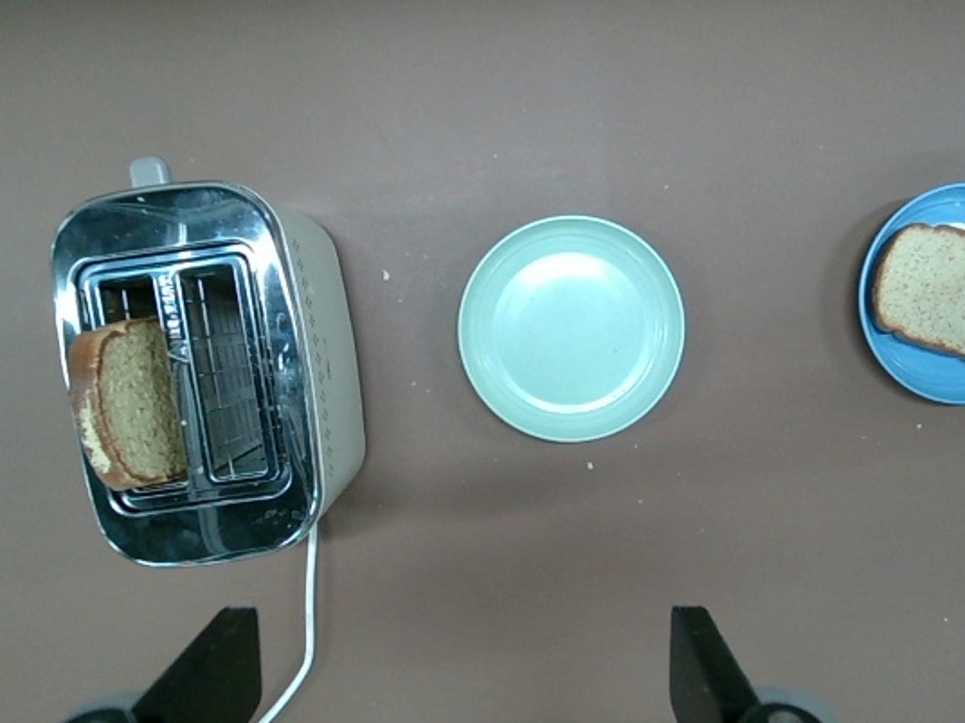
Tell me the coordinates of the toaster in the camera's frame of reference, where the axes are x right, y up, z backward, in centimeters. (-17.4, 5.3, -43.9)
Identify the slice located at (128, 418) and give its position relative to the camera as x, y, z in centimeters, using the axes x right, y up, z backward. (-23.3, -3.6, -42.3)
